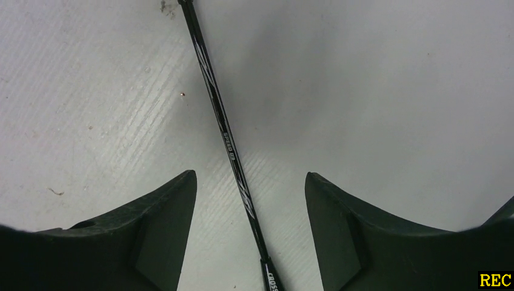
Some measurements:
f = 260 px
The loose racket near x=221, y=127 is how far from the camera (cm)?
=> about 17.9 centimetres
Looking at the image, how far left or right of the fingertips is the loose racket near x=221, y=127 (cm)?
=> left 2.0 centimetres
